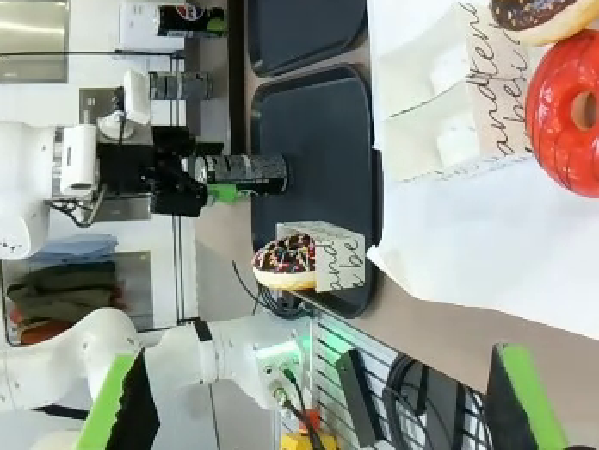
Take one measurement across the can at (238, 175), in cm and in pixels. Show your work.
Real size ≈ 12.2 cm
Opposite edges: (193, 175), (288, 175)
Size in the image = 288 - 193 = 95 px
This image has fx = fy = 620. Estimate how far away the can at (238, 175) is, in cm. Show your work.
Distance = focal length * real size / size in the image = 620 * 12.2 / 95 = 79.6 cm
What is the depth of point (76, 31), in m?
3.989
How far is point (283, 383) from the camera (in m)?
1.099
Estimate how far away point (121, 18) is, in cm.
406.8
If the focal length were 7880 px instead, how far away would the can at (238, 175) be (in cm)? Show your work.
Distance = focal length * real size / size in the image = 7880 * 12.2 / 95 = 1012.0 cm
